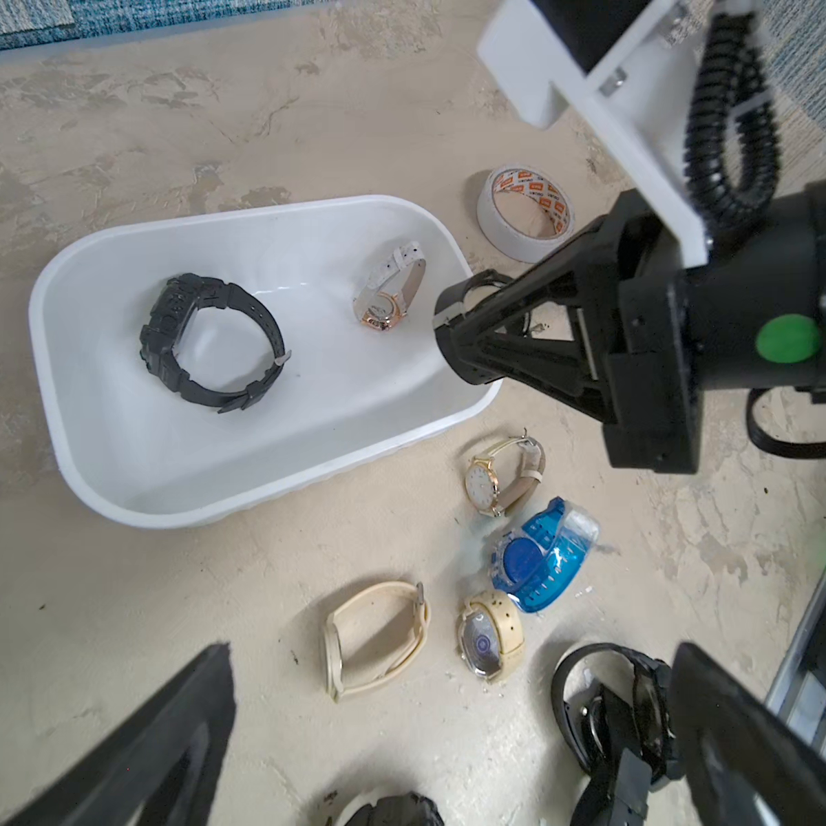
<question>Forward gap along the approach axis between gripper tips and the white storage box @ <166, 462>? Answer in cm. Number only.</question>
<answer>16.5</answer>
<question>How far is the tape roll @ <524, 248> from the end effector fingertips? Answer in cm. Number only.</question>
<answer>36.8</answer>
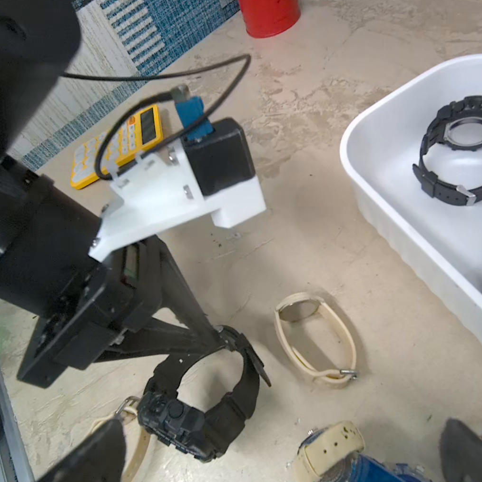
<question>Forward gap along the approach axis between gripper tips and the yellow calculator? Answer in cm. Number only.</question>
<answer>39.9</answer>
